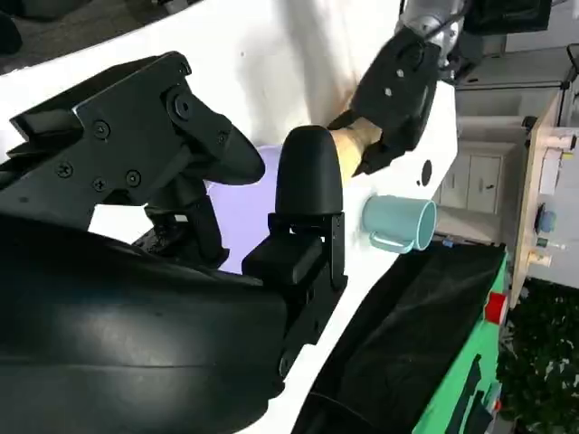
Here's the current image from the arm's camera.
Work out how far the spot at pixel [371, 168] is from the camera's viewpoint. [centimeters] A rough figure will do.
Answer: 38 cm.
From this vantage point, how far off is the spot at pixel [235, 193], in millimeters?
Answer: 337 mm.
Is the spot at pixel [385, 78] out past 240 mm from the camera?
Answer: Yes.
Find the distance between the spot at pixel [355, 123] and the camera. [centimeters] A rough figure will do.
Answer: 37 cm.
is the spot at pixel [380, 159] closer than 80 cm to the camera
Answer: Yes.
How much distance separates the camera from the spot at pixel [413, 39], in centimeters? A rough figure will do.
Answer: 30 cm.
